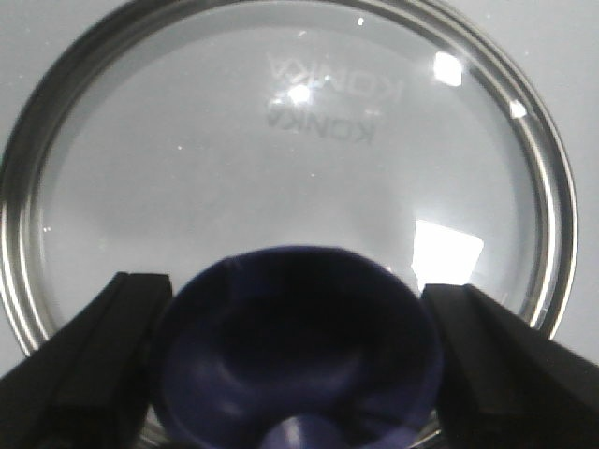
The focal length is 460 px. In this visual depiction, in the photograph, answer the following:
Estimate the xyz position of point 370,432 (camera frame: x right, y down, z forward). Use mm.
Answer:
(12, 41, 82)

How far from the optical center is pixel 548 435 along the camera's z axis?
0.240ft

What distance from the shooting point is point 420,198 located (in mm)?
147

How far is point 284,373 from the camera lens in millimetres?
87

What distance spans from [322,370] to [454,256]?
8.2 cm

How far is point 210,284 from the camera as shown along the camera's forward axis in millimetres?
83

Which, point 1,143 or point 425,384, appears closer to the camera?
point 425,384

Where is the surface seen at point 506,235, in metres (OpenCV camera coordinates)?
(0.067, 0.010, 0.151)

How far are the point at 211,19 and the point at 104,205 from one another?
0.214 feet

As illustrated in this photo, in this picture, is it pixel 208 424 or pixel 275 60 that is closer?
pixel 208 424

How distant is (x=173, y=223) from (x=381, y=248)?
68 mm

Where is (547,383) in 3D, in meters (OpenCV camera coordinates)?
(0.039, 0.029, 0.074)

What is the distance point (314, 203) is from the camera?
0.479ft

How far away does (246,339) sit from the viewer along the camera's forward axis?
8.6 centimetres

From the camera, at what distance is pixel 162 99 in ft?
0.45

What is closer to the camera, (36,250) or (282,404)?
(282,404)

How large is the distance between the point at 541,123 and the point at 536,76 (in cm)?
1.5

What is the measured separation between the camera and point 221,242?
149 millimetres

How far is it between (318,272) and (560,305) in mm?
106

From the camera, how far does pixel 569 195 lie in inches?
5.40

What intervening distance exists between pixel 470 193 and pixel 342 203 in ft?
0.13
